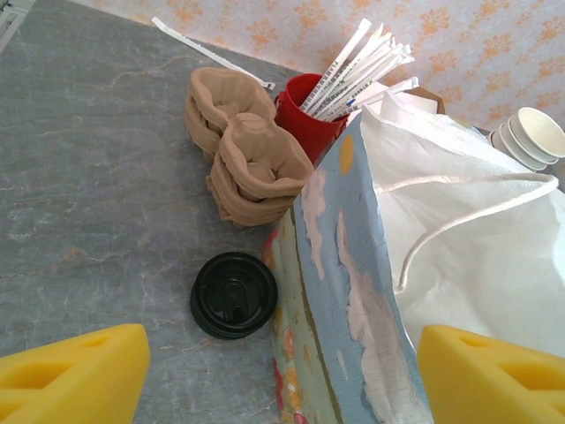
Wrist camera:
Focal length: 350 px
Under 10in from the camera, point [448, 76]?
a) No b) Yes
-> a)
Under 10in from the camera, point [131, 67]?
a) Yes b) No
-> b)
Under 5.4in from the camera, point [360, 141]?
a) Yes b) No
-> b)
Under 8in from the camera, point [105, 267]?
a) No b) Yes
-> a)
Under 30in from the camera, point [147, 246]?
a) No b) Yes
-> b)
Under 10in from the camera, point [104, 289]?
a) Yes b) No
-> b)
